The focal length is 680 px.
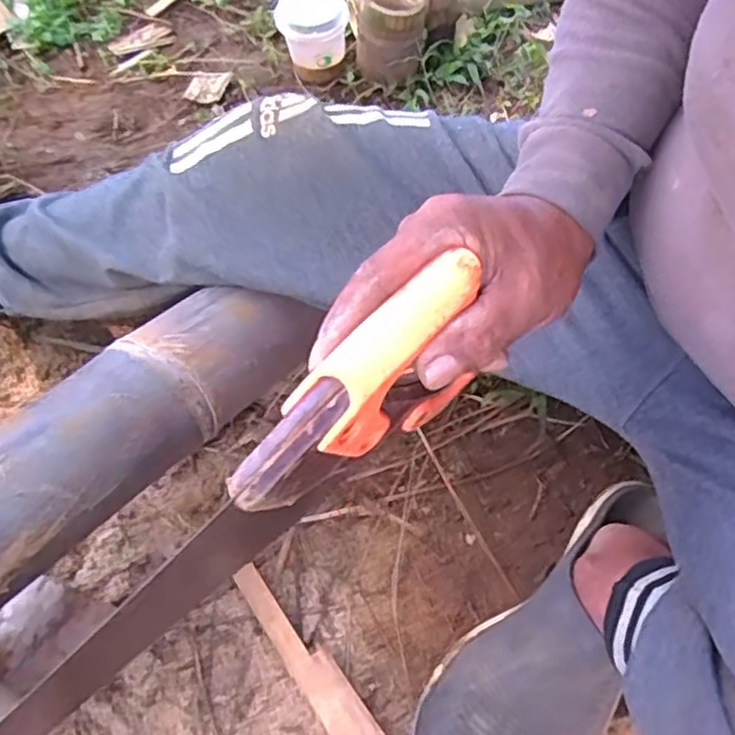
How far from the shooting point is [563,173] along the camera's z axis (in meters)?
0.32

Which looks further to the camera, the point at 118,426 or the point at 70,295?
the point at 70,295

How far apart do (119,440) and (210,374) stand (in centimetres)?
7.4

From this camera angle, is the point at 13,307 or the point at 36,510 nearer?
the point at 36,510

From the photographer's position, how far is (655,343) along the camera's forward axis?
0.38 m

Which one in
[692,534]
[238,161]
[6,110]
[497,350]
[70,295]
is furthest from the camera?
[6,110]

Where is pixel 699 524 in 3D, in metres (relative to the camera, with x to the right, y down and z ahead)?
(0.176, 0.082, 0.352)

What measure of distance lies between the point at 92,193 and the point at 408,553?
40.7 cm

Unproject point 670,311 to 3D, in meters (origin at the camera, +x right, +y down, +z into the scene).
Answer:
(0.152, -0.028, 0.325)

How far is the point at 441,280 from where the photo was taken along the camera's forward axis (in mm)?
287

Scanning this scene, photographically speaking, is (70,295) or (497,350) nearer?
(497,350)

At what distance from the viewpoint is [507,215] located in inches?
11.68

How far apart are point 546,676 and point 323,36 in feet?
2.40

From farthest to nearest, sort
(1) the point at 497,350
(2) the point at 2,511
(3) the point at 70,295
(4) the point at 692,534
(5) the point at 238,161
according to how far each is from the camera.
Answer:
(3) the point at 70,295 > (5) the point at 238,161 > (2) the point at 2,511 > (4) the point at 692,534 > (1) the point at 497,350

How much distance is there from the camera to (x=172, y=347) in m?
0.50

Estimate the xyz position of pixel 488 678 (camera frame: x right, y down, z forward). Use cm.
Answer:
(8.2, 20.5, 46.6)

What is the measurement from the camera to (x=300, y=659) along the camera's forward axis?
522 mm

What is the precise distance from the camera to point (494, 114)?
2.763 ft

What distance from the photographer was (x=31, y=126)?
0.87m

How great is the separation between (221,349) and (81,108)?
0.56 meters

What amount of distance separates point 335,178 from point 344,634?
0.35m

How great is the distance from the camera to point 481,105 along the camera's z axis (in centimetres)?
84.6

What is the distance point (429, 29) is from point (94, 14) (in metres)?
0.49
